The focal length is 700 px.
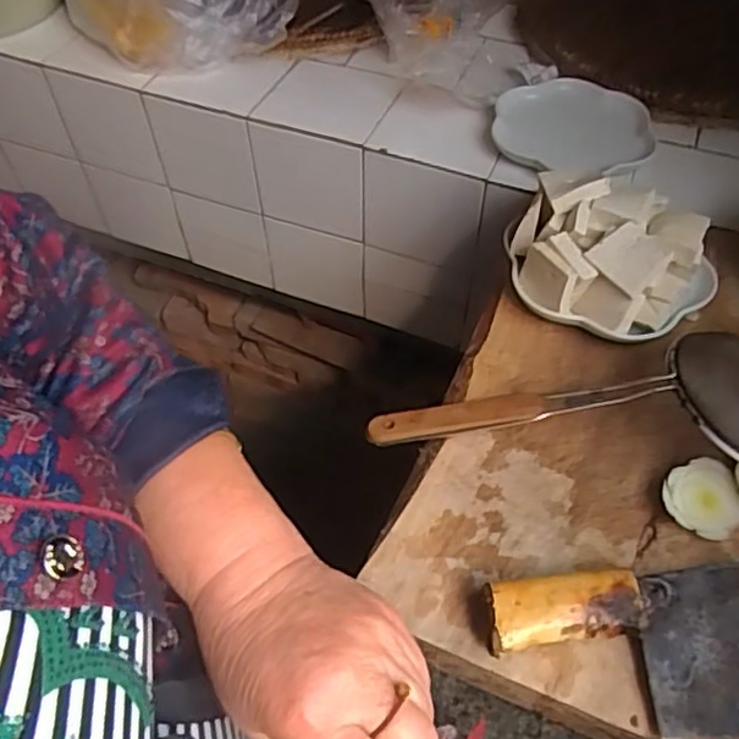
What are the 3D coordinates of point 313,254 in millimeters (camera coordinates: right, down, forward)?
(-77, -164, 994)

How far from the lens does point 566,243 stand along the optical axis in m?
0.597

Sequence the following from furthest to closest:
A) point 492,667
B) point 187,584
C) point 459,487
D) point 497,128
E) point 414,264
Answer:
point 414,264
point 497,128
point 459,487
point 492,667
point 187,584

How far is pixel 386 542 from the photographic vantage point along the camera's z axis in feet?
1.635

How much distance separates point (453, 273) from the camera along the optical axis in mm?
914

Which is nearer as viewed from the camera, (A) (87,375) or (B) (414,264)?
(A) (87,375)

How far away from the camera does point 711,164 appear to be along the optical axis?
31.43 inches

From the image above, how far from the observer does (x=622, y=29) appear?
970 mm

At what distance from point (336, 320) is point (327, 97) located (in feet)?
1.131

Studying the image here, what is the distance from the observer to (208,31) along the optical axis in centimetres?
83.2

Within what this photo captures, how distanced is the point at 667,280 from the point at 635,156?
0.256 metres

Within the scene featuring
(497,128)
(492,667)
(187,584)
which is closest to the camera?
(187,584)

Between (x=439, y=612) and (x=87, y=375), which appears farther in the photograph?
(x=439, y=612)

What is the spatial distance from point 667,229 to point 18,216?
0.500 meters

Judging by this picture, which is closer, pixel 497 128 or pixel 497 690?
pixel 497 690

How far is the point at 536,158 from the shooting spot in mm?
796

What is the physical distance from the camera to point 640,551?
49.1 centimetres

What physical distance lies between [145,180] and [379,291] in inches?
14.42

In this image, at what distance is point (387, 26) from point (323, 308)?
41.2 centimetres

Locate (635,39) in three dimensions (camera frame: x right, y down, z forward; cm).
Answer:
(38.1, -47.2, 97.1)

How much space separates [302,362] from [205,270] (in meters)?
0.272

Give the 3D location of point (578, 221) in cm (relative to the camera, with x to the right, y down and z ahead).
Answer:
(18.6, -13.2, 61.2)

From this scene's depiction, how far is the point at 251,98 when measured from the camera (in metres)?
0.860
